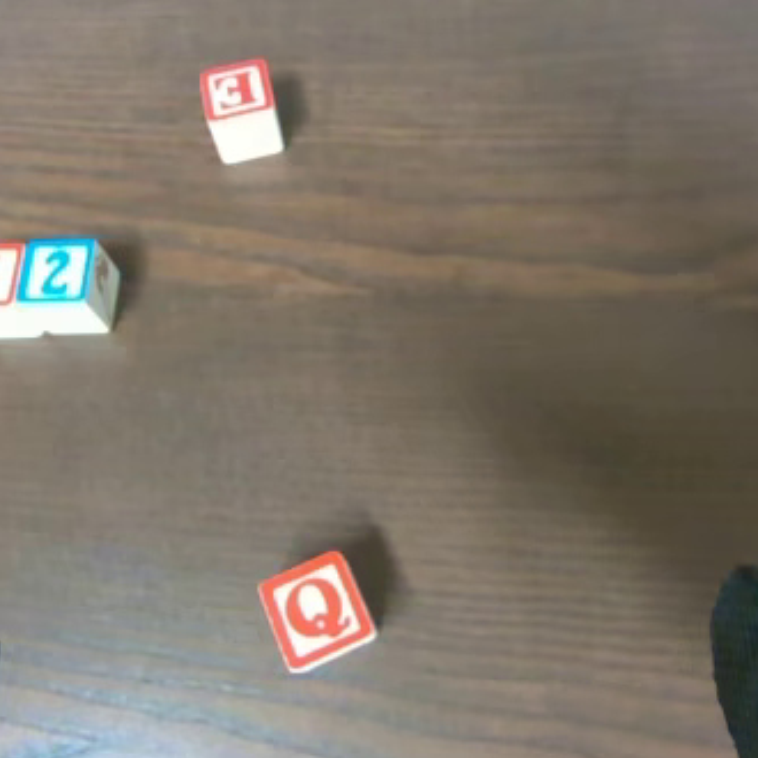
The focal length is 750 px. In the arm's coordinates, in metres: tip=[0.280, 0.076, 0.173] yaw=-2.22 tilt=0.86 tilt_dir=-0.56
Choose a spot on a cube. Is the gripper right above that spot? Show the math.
Cube: at (242, 118)
Where the gripper would land: (393, 668)
Gap right in the image: about -0.060 m
Gap up in the image: about 0.219 m
Image right, in the arm's axes = (cos(yaw), sin(yaw)) = (cos(-2.22), sin(-2.22)) = (-0.605, -0.797)
Image up, in the arm's axes = (-sin(yaw), cos(yaw)) = (0.797, -0.605)
Move = gap right * image right + gap up * image up = -0.060 * (-0.605, -0.797) + 0.219 * (0.797, -0.605) = (0.211, -0.085) m
Target = tip + move = (0.280, 0.076) + (0.211, -0.085) = (0.491, -0.009) m
Distance to move = sqrt(0.211^2 + (-0.085)^2) = 0.227 m
Lined up (within 0.02 m)? 0.227 >= 0.02, so no
